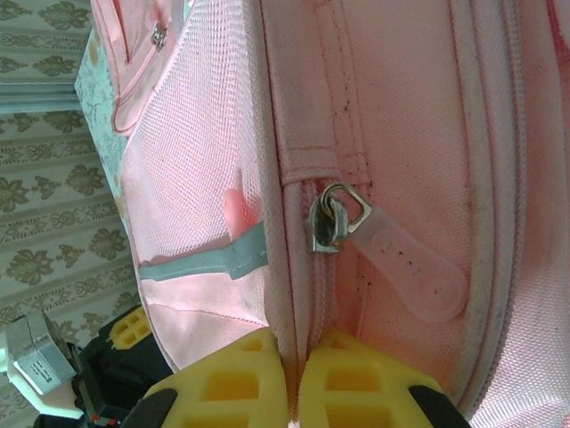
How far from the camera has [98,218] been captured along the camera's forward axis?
2.374ft

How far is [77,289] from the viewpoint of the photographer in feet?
2.203

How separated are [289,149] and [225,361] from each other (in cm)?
4.6

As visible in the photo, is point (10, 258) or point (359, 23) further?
point (10, 258)

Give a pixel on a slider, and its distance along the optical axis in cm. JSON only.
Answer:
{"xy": [331, 218], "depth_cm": 7.1}

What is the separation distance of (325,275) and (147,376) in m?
0.270

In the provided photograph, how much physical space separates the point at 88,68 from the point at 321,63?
65.5 cm

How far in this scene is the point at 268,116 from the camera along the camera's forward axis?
70mm

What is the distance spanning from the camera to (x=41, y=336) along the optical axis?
23.2 cm

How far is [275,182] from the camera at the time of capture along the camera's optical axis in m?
0.071

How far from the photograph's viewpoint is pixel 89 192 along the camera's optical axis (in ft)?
2.377

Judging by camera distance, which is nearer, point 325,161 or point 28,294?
point 325,161

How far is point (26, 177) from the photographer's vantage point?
66.1 centimetres

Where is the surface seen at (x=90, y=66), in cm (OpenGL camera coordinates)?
(-33.5, 25.0, -58.4)

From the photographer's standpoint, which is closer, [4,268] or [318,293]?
[318,293]

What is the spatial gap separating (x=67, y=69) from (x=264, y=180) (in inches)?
30.75

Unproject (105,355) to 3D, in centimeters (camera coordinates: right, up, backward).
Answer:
(-14.7, -11.4, -27.7)

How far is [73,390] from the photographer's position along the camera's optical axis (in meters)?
0.262
